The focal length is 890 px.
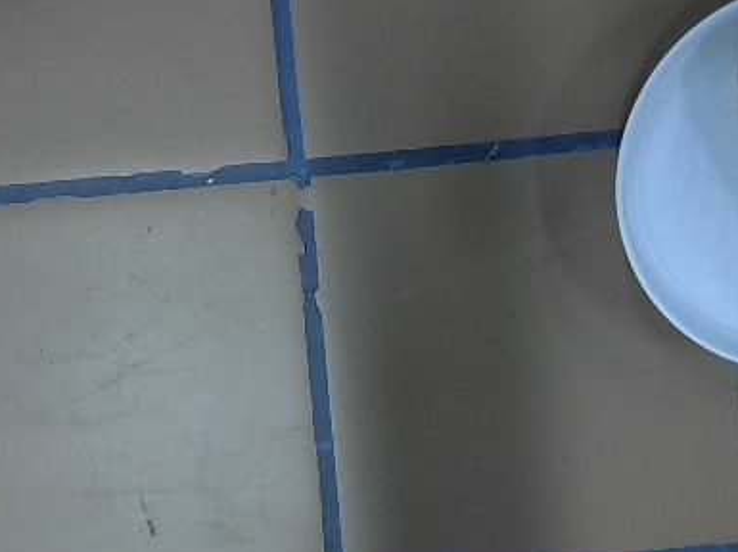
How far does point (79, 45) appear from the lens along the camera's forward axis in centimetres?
46.4

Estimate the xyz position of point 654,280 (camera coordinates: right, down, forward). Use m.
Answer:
(0.150, 0.003, 0.476)

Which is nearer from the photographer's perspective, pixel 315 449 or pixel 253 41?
pixel 253 41

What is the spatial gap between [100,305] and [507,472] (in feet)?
0.805

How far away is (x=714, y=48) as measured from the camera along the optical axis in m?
0.470

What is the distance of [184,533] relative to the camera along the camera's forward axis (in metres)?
0.502

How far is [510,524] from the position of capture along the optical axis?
510 mm

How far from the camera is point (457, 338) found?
495 mm

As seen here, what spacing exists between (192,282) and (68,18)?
155 millimetres

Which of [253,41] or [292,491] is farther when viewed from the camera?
[292,491]

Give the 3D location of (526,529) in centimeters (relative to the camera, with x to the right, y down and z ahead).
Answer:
(8.9, 14.4, 51.1)

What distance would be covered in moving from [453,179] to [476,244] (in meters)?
0.038

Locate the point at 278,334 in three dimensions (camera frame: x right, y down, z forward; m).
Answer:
(-0.050, 0.032, 0.490)

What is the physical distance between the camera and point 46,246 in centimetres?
47.7

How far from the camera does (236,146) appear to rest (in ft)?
1.559

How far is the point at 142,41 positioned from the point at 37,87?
0.203ft

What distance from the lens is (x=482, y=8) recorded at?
1.549ft

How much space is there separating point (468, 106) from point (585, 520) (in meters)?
0.242

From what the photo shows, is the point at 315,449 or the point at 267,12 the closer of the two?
the point at 267,12

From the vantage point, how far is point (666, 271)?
48.7cm

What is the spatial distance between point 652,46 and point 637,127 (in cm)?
4.9
